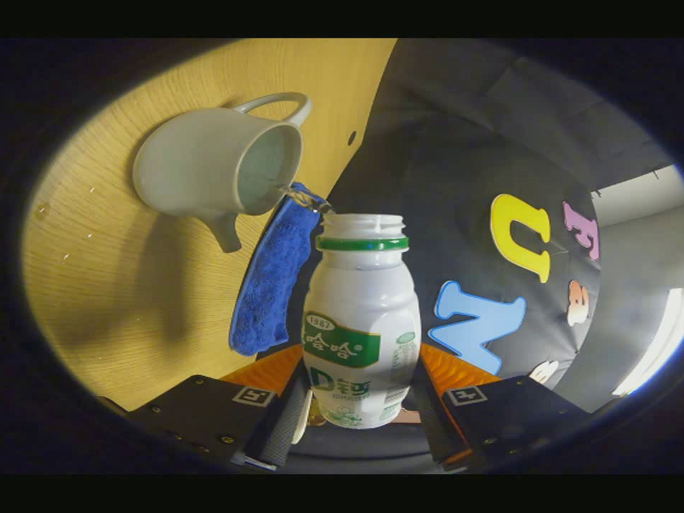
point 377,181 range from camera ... 22.0 in
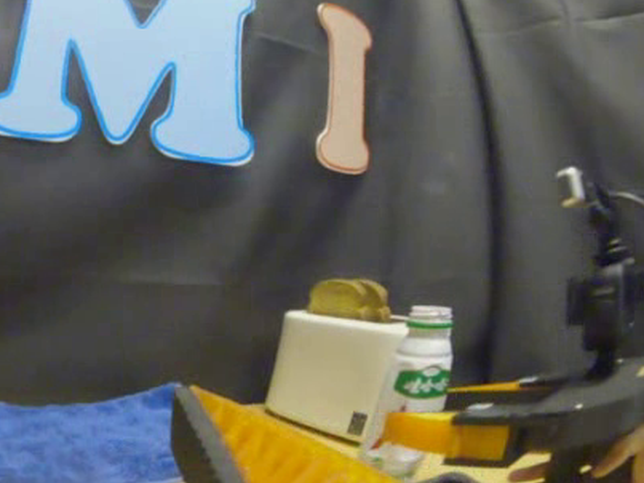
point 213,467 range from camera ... 4.4 in
